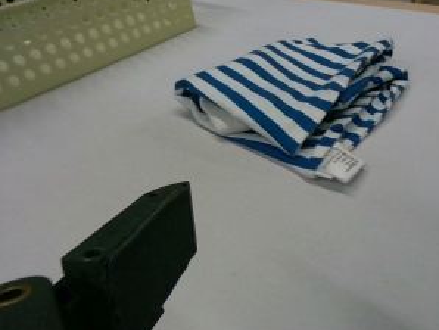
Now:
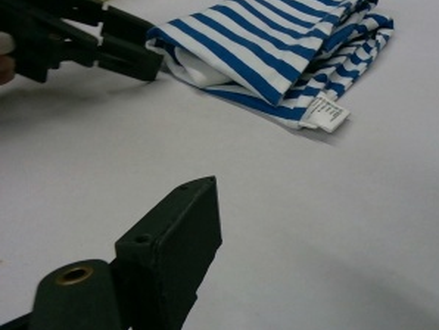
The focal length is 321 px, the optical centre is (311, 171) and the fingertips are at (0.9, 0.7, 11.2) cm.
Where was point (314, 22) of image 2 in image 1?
[331, 74]
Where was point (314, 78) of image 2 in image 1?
[330, 129]
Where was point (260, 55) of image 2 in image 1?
[279, 106]
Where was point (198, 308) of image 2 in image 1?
out of view
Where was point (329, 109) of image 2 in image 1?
[345, 159]
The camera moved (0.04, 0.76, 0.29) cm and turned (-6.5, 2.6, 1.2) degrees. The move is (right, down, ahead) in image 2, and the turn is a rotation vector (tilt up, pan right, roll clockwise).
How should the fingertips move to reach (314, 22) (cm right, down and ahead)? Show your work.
Match in image 1: (331, 74)
Lens distortion: small
Without the rotation = (331, 74) rotated by (6.5, -2.6, -1.2) degrees = (314, 33)
Parallax in y = 33 - 22 = 11 px
Pixels from centre = 33 - 171 = -138 px
Depth = (focal length × move down - pixels from centre × move ahead) / parallax = (321 × 0.76 - (-138) × 0.29) / 11 = (243.96 - (-40.02)) / 11 = 283.98 / 11 = 25.8 cm
Right of the camera = (x - centre x) × depth / focal length = (314 - 311) × 25.8 / 321 = 0.2 cm
Down from the camera = (y - centre y) × depth / focal length = (22 - 171) × 25.8 / 321 = -12.0 cm
From the fingertips = (right, down, depth) - fingertips = (0.2, -12.0, 25.8) - (0.9, 0.7, 11.2) = (-0.7, -12.7, 14.6) cm
Between the fingers? no
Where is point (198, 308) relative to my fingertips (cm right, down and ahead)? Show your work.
Match in image 1: out of view, so can't triangulate
Depth ≈ 13.3 cm
Right of the camera = (x - centre x) × depth / focal length = (198 - 311) × 13.3 / 321 = -4.7 cm
Down from the camera = (y - centre y) × depth / focal length = (308 - 171) × 13.3 / 321 = 5.7 cm
From the fingertips = (right, down, depth) - fingertips = (-4.7, 5.7, 13.3) - (0.9, 0.7, 11.2) = (-5.6, 5.0, 2.1) cm
Between the fingers? no
